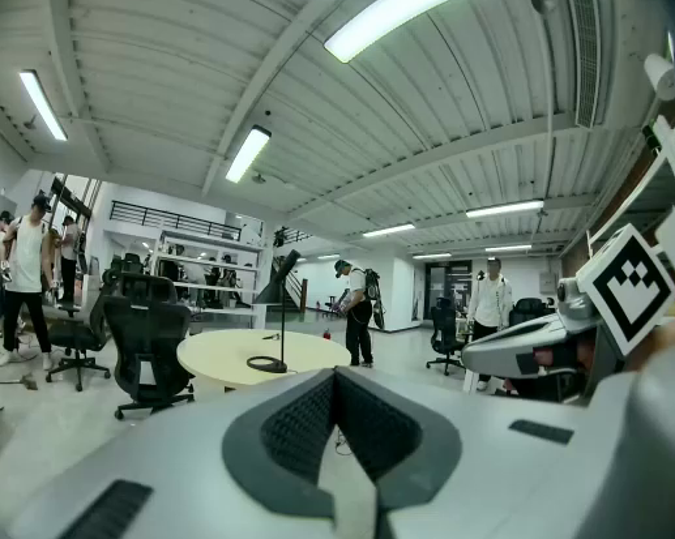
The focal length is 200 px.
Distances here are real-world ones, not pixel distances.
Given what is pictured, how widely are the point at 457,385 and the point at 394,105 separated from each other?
3534 mm

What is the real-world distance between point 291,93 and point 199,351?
2.223 metres

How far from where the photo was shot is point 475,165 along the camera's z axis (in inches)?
88.10

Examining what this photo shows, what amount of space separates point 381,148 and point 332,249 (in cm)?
398.6

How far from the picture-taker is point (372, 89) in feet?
4.684

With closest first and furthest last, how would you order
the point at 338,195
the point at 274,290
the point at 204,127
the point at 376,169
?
the point at 274,290 < the point at 204,127 < the point at 376,169 < the point at 338,195

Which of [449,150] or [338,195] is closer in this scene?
[449,150]

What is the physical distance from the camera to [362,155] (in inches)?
95.90

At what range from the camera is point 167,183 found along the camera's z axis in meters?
2.854

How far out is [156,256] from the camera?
2469 mm

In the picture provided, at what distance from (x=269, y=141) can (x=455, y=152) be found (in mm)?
2276

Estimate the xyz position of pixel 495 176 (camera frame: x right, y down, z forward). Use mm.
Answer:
(2395, -1403, 2379)

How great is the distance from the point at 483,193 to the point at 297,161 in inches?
124.72

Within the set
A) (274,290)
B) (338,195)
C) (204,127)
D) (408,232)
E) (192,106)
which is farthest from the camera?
(408,232)

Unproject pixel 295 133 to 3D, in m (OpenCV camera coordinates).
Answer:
(-0.495, -1.634, 2.072)

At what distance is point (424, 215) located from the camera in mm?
4180

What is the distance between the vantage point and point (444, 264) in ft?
18.349

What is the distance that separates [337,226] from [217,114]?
3925 mm

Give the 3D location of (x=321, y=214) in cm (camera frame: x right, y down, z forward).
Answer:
(-36.7, -129.7, 455.5)

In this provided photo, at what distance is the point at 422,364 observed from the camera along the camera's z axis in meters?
3.146

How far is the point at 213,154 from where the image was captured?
2250 millimetres

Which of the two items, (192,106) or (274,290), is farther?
(192,106)
